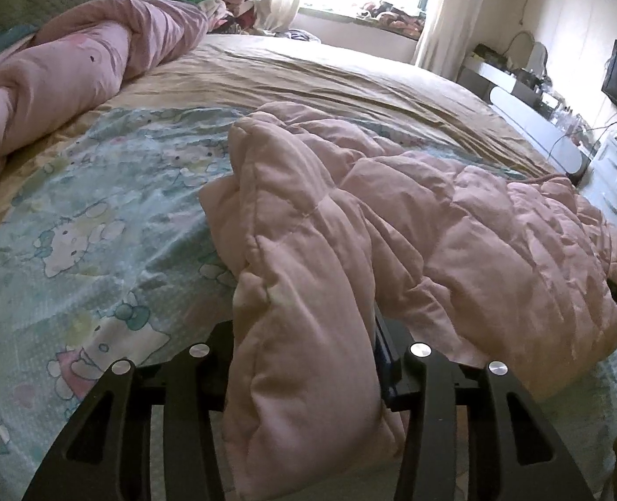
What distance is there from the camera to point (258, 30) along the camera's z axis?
161.3 centimetres

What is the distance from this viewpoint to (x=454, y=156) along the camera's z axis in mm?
472

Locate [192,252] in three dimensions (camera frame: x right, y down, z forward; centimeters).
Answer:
(-10.9, 0.2, 23.8)

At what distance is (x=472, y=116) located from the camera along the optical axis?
2.530 ft

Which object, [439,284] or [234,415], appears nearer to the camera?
[234,415]

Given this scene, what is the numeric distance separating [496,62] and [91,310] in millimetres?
3226

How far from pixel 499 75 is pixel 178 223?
2.604m

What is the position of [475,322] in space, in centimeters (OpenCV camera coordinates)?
(7.6, 3.4, 10.4)

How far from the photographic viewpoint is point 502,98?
153.9 centimetres

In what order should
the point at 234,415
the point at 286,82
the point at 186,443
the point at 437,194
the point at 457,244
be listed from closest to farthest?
the point at 186,443 < the point at 234,415 < the point at 457,244 < the point at 437,194 < the point at 286,82

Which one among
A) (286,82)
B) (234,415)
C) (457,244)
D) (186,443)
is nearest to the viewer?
(186,443)

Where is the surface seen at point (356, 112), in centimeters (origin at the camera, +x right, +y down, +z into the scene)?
(10.4, -29.6, 52.2)

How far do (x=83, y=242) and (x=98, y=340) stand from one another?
128mm

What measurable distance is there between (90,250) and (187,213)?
0.393 ft

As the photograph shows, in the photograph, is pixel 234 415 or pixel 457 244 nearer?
pixel 234 415

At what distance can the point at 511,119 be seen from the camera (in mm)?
1485

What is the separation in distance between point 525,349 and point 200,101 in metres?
0.609

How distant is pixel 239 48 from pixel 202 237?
107.2 centimetres

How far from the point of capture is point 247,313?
3.07 inches

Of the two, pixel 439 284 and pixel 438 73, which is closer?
pixel 439 284

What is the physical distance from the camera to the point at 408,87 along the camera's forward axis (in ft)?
2.596

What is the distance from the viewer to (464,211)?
0.463 ft

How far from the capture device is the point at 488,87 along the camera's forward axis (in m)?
1.836
